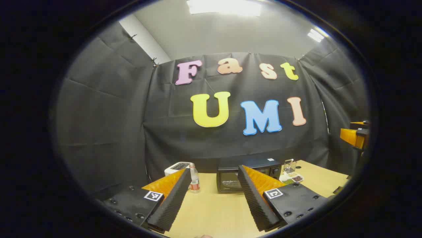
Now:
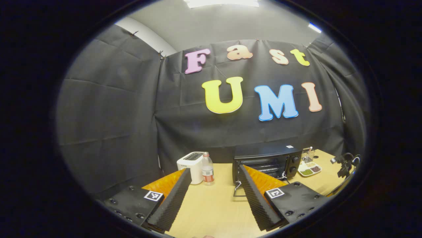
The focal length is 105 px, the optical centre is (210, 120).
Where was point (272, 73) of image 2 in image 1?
[260, 89]
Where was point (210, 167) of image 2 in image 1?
[196, 177]
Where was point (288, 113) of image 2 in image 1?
[272, 127]
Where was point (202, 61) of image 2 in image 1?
[193, 73]
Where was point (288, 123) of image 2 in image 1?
[271, 137]
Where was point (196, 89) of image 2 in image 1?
[185, 101]
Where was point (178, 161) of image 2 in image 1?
[165, 170]
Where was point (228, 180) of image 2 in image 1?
[213, 189]
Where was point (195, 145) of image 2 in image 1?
[181, 155]
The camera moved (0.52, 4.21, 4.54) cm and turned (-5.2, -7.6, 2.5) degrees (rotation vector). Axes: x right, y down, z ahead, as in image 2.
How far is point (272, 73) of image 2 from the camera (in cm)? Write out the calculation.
Same point in image 1: (260, 89)
Lens distortion: too large to triangulate
Estimated depth ≈ 77.4 cm
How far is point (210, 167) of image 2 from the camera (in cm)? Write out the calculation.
Same point in image 1: (196, 177)
Lens distortion: too large to triangulate
Estimated depth ≈ 51.9 cm
